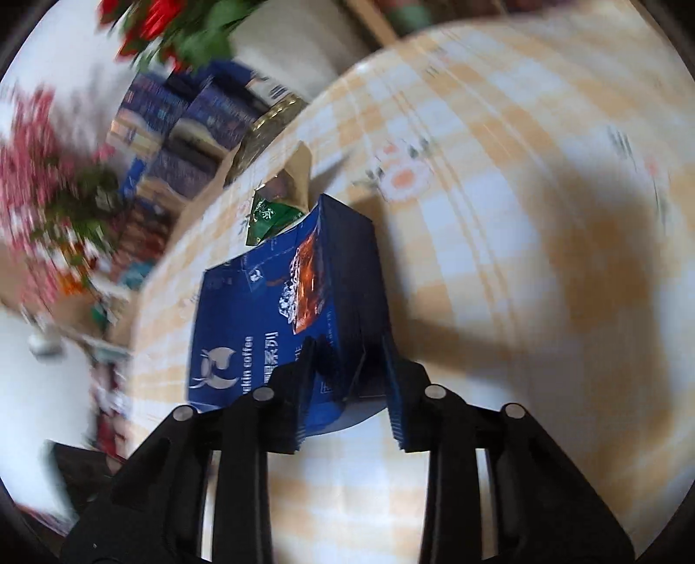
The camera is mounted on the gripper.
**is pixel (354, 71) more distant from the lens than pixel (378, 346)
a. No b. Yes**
b

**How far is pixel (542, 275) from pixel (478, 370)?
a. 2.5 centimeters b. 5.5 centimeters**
b

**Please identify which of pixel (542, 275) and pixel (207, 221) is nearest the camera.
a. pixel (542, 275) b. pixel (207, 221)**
a

